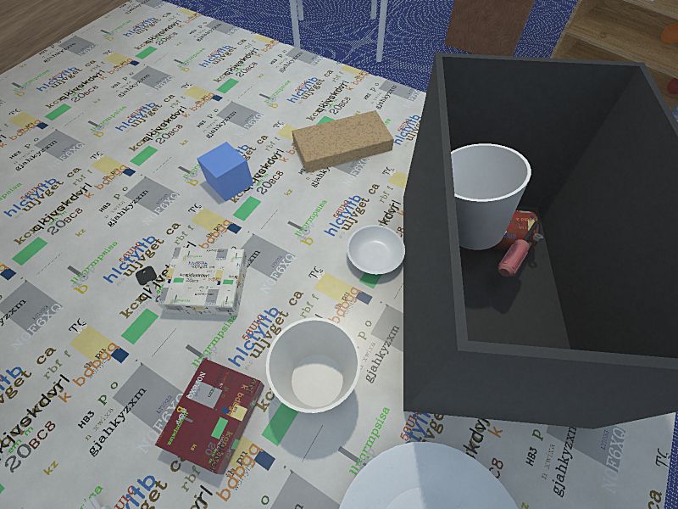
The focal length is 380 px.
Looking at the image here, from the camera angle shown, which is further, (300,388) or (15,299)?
(15,299)

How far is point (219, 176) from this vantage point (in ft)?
1.694

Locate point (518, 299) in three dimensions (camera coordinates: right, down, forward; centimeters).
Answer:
(22.4, 5.7, 47.0)

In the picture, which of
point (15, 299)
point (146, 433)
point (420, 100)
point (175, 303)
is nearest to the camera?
point (146, 433)

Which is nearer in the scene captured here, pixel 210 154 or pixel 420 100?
pixel 210 154

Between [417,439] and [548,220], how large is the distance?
1.103 ft

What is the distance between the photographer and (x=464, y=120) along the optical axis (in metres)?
0.429

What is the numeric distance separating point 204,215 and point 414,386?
37.2 cm

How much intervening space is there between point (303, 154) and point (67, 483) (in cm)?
47.9

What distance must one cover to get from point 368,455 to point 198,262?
0.974ft

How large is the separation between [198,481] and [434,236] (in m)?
0.331

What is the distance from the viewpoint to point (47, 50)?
76.0 centimetres

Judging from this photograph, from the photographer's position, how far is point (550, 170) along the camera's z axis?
18.98 inches

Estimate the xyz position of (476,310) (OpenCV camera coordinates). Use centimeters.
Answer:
(17.0, 6.8, 46.3)

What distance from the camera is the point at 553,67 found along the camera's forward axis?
368 mm

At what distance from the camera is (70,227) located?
1.750 ft

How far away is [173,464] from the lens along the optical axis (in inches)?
15.00

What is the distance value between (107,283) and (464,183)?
46.5 cm

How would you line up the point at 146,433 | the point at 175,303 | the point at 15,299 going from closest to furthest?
1. the point at 146,433
2. the point at 175,303
3. the point at 15,299

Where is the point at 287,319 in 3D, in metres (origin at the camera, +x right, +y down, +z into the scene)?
(-0.063, 0.080, 0.461)

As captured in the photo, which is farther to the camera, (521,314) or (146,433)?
(521,314)

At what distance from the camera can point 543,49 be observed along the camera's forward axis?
1827 millimetres

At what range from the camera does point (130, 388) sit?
1.377ft
